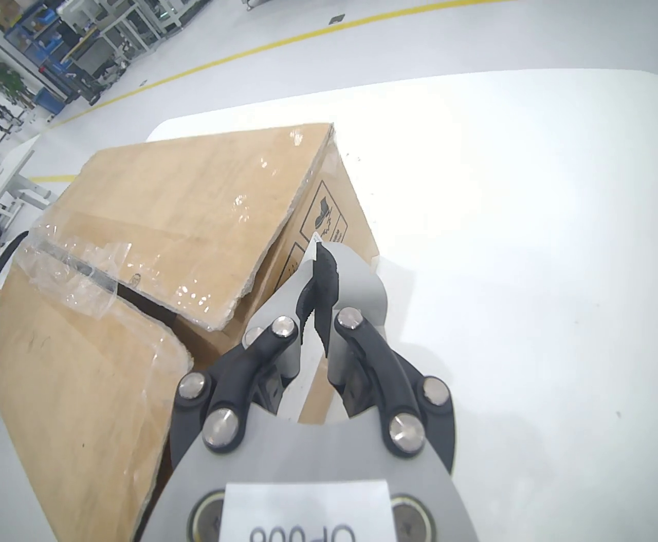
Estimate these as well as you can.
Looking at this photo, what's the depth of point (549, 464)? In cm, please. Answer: 15.4 cm
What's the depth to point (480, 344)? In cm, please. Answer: 20.3 cm
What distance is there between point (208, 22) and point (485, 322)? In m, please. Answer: 4.758 m
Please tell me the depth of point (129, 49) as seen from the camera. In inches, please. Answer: 148.9 in
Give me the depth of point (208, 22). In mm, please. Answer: 3166 mm
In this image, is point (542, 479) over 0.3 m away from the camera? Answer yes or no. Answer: no
